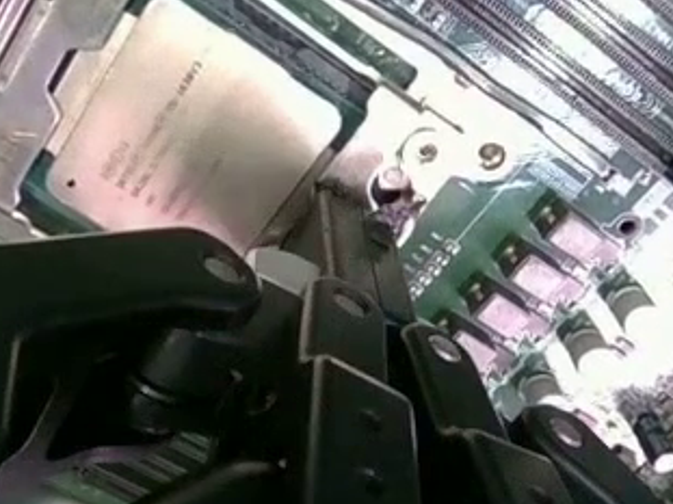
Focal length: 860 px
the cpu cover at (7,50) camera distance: 141 mm
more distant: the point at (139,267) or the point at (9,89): The point at (9,89)
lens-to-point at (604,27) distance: 151 mm
